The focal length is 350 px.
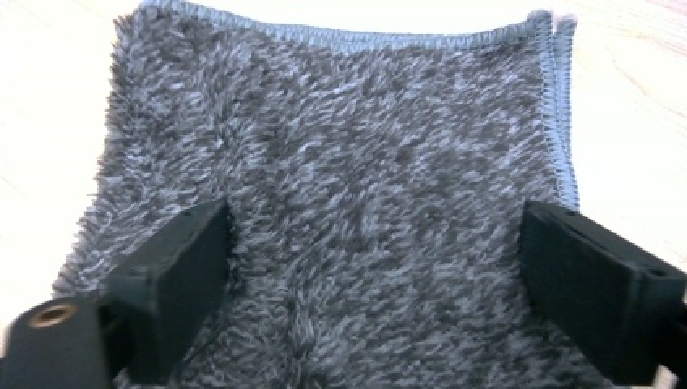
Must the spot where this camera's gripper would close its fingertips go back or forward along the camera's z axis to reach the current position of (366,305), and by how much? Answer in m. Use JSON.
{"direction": "back", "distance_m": 0.022}

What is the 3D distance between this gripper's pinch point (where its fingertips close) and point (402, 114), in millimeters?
34

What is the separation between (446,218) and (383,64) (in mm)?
60

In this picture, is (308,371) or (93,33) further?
(93,33)

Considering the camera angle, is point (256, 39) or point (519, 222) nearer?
point (519, 222)

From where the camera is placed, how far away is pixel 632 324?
6.3 centimetres

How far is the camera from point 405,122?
4.40 inches

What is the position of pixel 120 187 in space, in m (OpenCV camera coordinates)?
(-0.065, -0.002, 0.103)

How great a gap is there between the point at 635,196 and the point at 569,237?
6.0 cm

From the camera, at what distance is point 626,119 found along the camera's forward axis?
12.5cm

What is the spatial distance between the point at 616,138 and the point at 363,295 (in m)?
0.106

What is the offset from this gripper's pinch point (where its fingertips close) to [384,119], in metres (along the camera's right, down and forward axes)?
(0.005, -0.031, 0.000)

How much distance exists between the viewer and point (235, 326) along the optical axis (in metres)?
0.090

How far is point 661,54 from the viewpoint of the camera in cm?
13.6

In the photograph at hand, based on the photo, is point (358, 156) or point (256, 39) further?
point (256, 39)

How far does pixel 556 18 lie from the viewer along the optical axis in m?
0.140

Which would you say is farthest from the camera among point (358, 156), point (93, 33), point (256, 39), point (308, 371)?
point (93, 33)

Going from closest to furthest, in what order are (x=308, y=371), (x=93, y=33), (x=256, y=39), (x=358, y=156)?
(x=308, y=371)
(x=358, y=156)
(x=256, y=39)
(x=93, y=33)

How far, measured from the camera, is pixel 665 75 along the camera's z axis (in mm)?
132

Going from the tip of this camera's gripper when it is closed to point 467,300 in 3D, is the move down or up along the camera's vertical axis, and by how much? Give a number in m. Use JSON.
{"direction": "down", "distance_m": 0.021}

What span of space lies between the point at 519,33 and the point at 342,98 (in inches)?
2.80

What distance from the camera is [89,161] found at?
11.5 centimetres

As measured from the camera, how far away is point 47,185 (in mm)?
122

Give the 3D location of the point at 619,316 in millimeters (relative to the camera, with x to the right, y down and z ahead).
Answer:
(51, 23, 65)

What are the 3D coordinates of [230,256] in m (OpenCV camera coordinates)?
(-0.031, 0.017, 0.096)

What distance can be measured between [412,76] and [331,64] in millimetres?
29

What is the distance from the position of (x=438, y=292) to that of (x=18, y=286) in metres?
0.125
